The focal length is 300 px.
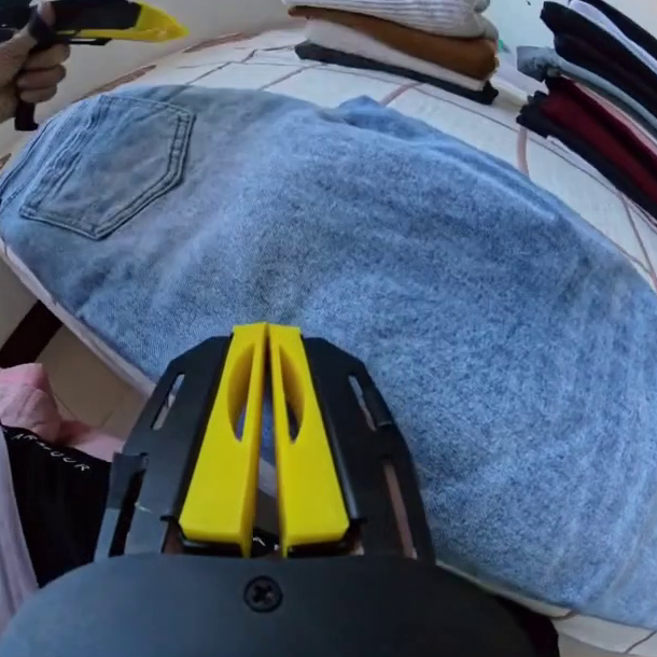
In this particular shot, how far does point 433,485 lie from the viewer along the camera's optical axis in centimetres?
13.8

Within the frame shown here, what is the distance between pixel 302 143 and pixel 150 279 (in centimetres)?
16.1

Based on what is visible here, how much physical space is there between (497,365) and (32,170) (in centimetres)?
52.4

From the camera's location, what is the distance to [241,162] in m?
0.224

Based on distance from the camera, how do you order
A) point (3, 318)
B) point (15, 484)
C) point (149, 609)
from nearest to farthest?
point (149, 609) → point (15, 484) → point (3, 318)

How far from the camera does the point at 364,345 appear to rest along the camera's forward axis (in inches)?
6.51

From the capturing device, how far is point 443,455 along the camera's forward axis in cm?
14.3

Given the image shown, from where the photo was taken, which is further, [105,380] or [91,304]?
[105,380]

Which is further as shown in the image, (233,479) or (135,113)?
(135,113)

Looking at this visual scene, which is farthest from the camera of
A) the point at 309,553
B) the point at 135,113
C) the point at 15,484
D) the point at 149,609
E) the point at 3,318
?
the point at 3,318

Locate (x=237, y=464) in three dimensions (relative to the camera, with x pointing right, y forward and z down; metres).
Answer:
(-0.022, 0.065, 0.033)

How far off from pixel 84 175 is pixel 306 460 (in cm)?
35.2

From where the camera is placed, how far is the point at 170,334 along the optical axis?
0.174 m

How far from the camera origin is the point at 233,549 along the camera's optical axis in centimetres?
5.1

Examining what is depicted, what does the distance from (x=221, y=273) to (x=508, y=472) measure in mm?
206

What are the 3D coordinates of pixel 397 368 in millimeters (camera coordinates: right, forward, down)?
(38, 161, 21)

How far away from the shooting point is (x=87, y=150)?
24.0 cm

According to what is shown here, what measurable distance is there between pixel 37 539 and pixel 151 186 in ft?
0.993

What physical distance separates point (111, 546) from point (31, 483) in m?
0.228

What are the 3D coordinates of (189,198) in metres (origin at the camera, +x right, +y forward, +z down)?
(-0.105, 0.211, -0.107)

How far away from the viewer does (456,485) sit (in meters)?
0.137

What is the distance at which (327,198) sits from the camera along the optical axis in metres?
0.205
